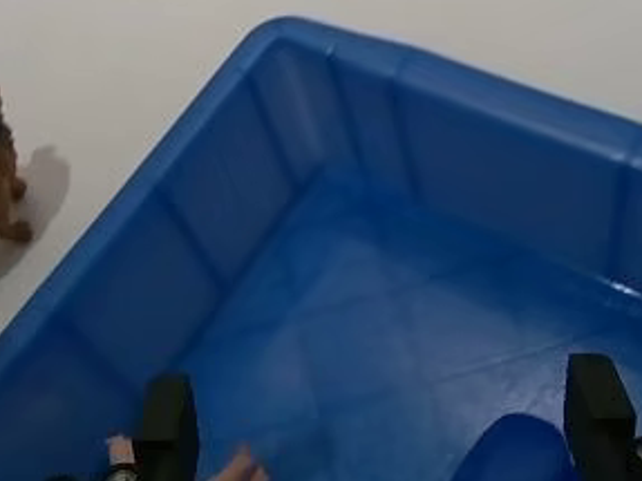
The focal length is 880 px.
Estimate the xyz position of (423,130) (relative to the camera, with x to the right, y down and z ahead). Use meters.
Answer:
(0.033, -0.035, 0.277)

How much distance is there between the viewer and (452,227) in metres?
0.311

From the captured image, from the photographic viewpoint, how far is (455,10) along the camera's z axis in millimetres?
368

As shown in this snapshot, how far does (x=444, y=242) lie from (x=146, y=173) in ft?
0.350

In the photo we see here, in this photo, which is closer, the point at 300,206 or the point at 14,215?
the point at 300,206

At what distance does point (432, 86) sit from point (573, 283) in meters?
0.085

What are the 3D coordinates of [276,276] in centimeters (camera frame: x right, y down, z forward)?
(-1.6, 1.2, 31.6)

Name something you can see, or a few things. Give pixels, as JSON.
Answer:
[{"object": "box", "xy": [537, 90]}]

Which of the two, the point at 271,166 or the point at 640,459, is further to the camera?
the point at 271,166

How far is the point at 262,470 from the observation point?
28.1cm

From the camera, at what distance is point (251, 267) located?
1.046ft

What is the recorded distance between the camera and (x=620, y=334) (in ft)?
0.925

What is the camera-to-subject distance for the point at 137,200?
262mm

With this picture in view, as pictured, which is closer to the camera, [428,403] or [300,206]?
[428,403]

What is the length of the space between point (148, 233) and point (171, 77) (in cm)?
13.2

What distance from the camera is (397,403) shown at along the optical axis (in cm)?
28.6

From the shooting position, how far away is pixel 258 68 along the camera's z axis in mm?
282

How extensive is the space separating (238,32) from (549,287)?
18.1 cm
